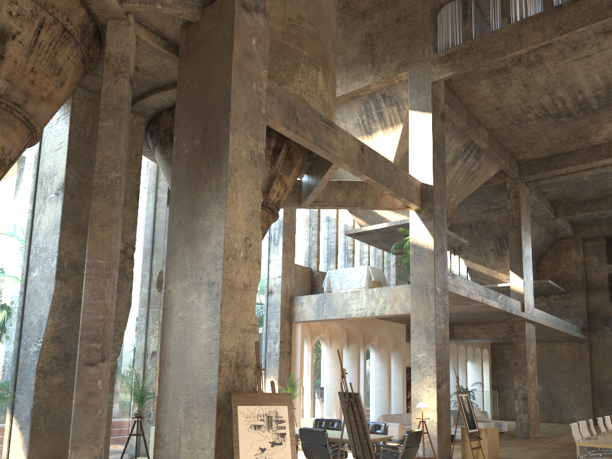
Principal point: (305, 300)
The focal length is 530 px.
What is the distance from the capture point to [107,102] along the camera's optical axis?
6.75 metres

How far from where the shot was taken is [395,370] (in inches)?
758

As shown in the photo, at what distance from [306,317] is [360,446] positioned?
756 cm

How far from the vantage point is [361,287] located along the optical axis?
14.2 metres

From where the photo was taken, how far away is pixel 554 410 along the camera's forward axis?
2496 centimetres

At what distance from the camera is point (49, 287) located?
810 cm

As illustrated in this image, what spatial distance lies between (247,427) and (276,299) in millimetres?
9316

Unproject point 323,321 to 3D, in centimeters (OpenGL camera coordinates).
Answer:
(50, -63, -1553)

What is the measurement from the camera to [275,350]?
14496 millimetres

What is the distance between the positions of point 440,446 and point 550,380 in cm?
1647

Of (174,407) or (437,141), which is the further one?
(437,141)

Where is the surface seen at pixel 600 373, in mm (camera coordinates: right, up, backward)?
(13588, -3384, -24247)

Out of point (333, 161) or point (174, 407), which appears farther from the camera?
point (333, 161)

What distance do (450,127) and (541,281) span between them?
10.6 metres

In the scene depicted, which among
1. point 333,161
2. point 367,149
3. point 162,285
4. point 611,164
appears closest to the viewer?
point 333,161

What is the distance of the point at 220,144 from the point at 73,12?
8.40 feet

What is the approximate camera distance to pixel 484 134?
15744 mm

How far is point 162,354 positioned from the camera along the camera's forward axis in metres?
6.47

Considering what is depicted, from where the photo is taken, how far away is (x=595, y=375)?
79.9 ft

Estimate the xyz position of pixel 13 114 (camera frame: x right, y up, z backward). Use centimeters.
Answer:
(-359, 228, -644)

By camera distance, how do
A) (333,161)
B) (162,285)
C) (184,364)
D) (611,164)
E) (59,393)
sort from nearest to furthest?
(184,364)
(59,393)
(333,161)
(162,285)
(611,164)

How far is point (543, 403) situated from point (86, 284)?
2414 centimetres

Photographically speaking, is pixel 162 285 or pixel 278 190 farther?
pixel 162 285
